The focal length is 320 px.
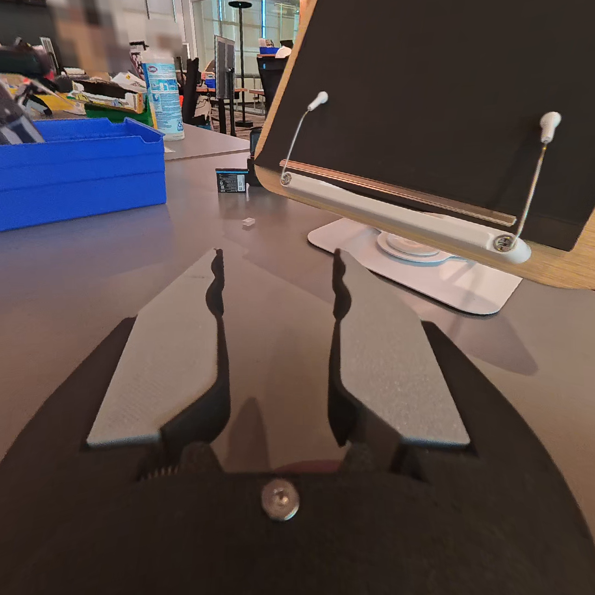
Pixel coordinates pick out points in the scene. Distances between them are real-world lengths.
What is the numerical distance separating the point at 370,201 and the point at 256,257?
0.154m

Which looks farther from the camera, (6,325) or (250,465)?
(6,325)

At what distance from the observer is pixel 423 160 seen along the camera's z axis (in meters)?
0.257

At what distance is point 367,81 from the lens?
284 mm

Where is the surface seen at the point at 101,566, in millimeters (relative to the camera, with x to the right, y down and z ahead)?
(-27, 36, 43)

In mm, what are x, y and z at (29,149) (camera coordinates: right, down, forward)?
(-312, -173, 341)

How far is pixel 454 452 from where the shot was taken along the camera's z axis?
0.211 ft

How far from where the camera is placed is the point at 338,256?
126 mm

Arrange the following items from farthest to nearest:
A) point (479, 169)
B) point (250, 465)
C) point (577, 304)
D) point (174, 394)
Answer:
point (577, 304) > point (479, 169) > point (250, 465) > point (174, 394)

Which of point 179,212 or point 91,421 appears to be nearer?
point 91,421

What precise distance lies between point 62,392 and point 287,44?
6071 millimetres

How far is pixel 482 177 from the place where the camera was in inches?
9.30

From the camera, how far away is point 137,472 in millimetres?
57

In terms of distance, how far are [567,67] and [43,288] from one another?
0.456 metres

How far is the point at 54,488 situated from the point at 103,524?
1.5 centimetres

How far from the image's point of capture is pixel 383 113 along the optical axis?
0.275 m

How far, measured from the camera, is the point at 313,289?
31.9cm
